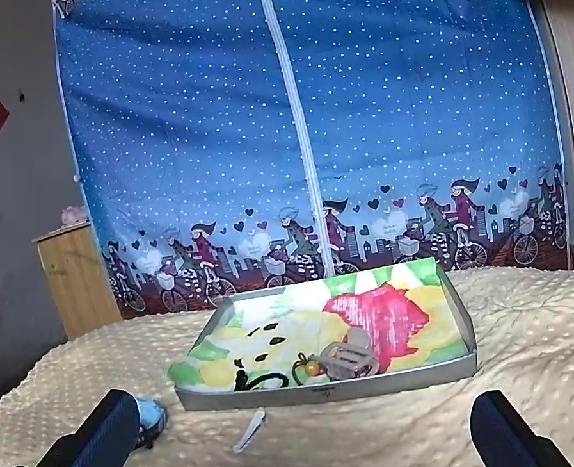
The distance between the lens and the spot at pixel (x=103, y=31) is 44.1 inches.
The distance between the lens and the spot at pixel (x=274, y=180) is 42.5 inches.
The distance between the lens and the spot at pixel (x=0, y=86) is 80.9 inches.
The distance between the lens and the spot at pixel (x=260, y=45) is 40.3 inches.
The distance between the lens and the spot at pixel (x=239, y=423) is 14.8 inches.
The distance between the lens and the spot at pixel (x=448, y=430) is 11.9 inches.
